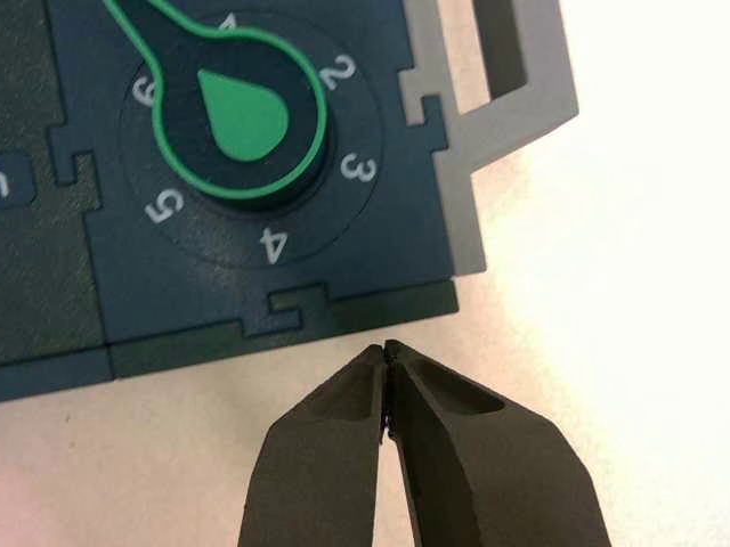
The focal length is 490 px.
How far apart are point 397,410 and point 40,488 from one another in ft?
0.61

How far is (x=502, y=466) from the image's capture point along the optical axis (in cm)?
7.3

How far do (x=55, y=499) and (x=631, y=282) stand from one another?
28.6cm

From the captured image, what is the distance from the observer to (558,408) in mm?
233

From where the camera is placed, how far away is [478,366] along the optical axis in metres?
0.23

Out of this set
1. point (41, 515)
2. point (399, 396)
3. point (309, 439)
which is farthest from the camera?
point (41, 515)

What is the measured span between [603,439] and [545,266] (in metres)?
0.09

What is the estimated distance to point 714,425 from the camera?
240 mm

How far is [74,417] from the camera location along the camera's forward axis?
0.695 ft

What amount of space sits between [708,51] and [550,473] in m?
0.26

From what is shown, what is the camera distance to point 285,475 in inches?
2.78

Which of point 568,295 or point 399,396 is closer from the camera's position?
point 399,396

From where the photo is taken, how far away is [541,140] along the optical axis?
23.5 centimetres

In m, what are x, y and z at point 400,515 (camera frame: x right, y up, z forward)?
(0.017, -0.113, 0.224)

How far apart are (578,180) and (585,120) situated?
0.098ft

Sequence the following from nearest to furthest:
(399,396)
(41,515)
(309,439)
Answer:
1. (309,439)
2. (399,396)
3. (41,515)

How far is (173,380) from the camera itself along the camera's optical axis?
0.710ft

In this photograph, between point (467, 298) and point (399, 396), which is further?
point (467, 298)

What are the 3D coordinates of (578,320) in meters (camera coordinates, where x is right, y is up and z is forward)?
(0.103, -0.023, 0.234)

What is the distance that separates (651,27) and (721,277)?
128mm

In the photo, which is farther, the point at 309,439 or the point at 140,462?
the point at 140,462

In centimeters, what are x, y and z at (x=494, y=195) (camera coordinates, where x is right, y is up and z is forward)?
(6.1, 3.7, 23.2)

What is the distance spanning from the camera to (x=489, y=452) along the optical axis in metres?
0.08
